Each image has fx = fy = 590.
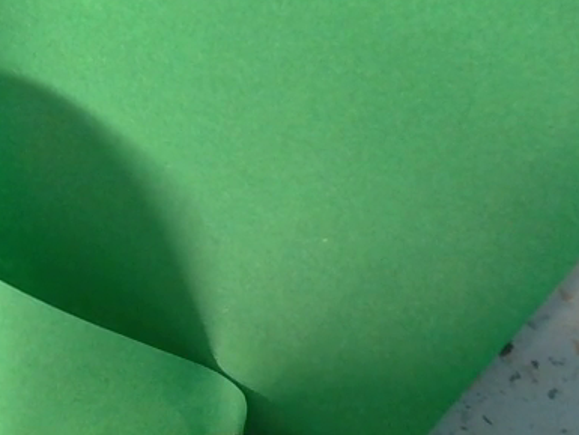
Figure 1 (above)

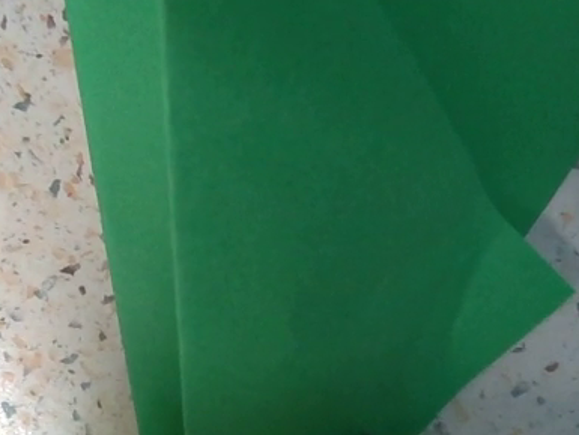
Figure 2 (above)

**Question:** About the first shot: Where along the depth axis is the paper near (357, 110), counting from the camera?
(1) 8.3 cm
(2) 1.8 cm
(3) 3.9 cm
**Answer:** 1

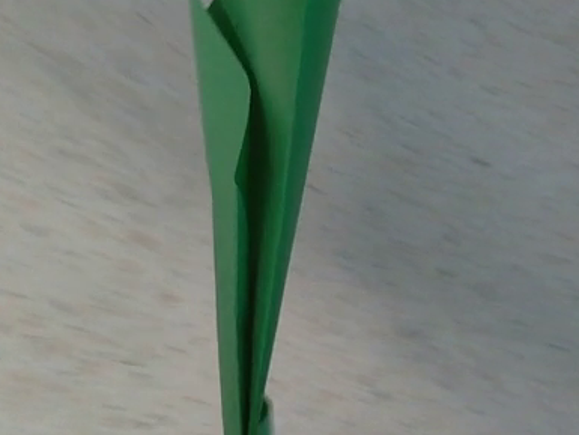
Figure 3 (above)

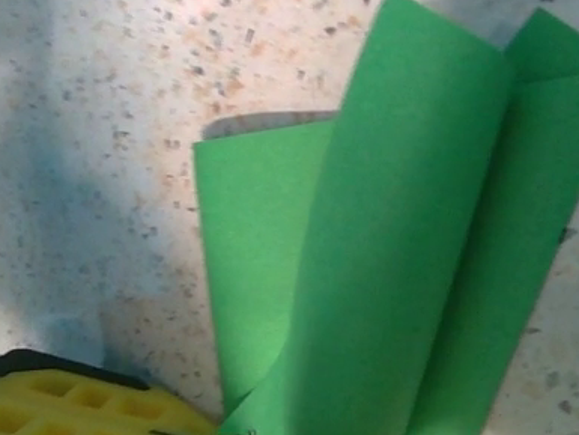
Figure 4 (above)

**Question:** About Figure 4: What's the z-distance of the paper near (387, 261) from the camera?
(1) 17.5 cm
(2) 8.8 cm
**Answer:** 2

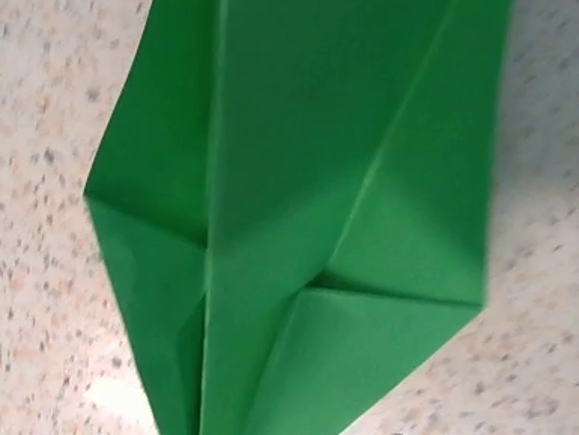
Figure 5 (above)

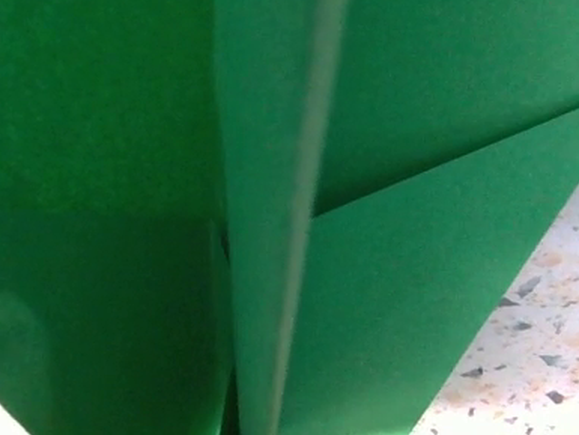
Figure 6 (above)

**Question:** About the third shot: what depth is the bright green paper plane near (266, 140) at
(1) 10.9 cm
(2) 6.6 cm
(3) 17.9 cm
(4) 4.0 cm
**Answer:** 1

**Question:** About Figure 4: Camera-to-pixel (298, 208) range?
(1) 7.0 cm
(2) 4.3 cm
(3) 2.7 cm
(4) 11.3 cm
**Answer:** 4

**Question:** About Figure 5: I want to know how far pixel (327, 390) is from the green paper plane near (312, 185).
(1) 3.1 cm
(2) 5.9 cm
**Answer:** 2

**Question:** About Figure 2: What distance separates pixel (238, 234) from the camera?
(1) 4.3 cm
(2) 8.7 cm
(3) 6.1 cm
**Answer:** 2

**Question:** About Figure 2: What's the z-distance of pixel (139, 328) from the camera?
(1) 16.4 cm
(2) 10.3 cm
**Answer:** 2

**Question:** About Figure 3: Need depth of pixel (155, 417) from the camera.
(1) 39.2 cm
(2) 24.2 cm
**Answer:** 2

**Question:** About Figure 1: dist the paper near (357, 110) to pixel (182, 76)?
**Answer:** 2.7 cm

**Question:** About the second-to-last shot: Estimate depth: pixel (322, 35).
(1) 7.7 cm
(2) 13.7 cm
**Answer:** 2

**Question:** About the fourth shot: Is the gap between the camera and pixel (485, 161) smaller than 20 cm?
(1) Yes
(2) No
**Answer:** 1

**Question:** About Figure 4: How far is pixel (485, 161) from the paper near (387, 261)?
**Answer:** 1.9 cm

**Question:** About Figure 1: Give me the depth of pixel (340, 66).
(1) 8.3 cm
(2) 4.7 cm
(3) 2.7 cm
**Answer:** 1

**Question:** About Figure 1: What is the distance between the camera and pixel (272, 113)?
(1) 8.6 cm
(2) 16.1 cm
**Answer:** 1

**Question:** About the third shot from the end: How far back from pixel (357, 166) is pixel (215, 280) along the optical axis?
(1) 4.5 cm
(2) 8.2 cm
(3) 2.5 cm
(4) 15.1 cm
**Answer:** 1

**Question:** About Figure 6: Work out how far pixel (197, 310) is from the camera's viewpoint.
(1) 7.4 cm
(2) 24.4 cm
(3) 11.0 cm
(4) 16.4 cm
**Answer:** 1

